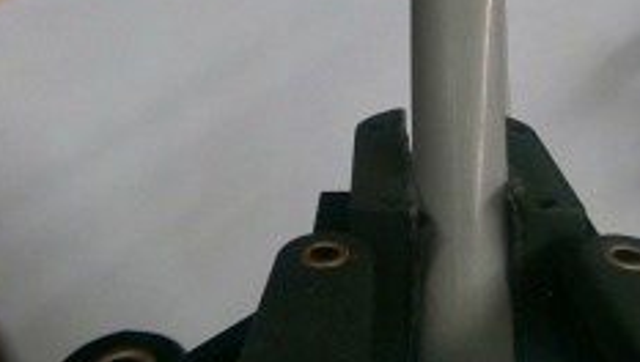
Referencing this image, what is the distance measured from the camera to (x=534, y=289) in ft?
0.261

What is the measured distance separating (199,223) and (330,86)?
113mm

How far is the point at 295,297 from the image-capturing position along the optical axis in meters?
0.068

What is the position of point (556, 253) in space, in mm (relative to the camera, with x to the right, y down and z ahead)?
(32, 10, 78)

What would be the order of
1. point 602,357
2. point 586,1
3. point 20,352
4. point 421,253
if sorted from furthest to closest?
point 586,1
point 20,352
point 421,253
point 602,357

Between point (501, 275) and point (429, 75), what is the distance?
0.030m

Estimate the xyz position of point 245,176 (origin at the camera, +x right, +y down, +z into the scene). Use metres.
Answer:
(-0.039, -0.003, 0.333)

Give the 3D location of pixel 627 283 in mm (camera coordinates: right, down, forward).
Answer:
(35, 12, 66)

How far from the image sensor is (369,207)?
3.25 inches

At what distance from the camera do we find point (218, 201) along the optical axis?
326 mm

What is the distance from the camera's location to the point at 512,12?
401 mm

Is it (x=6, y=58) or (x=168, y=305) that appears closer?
(x=168, y=305)

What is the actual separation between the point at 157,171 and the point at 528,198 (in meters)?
0.277

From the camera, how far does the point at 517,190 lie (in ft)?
0.273

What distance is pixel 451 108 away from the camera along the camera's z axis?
0.084 m

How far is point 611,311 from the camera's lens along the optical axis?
0.204 feet

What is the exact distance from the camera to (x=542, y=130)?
0.356m

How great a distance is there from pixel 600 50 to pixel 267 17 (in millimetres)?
229

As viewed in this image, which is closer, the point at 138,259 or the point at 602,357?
the point at 602,357

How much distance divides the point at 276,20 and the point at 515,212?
0.328 m

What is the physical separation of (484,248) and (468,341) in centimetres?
1.3

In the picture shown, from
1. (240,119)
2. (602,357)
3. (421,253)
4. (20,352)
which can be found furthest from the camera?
(240,119)
